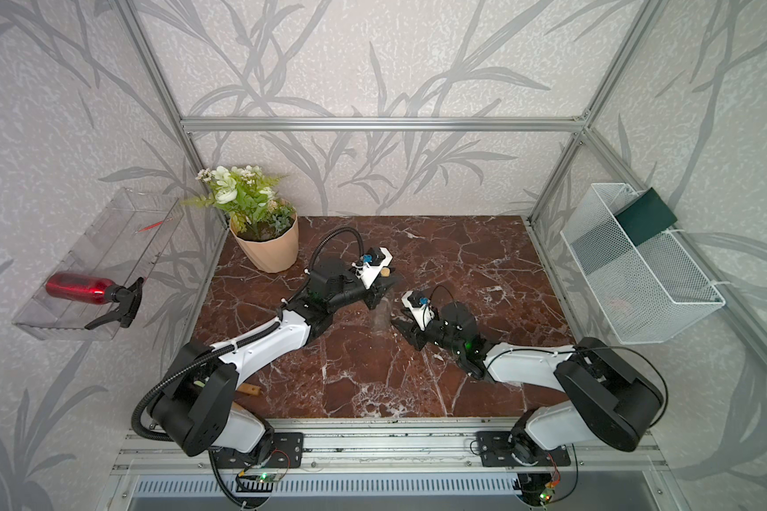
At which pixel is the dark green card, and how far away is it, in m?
(643, 218), 0.734 m
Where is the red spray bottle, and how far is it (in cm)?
(81, 287), 55.1 cm
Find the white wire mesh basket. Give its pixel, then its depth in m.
(658, 293), 0.610 m
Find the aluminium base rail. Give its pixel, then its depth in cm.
(315, 446), 76.6 cm
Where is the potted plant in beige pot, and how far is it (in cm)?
(265, 227), 103.7 cm
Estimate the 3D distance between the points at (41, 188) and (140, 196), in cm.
20.9
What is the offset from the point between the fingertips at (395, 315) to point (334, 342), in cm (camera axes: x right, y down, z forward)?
-16.7, 8.8, 6.1
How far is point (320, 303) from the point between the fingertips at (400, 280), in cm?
21.5
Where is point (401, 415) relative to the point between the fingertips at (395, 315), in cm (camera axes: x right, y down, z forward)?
1.0, 23.5, -5.8
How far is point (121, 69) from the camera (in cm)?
75.7
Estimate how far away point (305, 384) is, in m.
0.849
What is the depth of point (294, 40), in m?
0.815
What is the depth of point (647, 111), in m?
0.782
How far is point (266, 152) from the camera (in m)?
1.055
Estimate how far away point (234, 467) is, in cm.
72.5
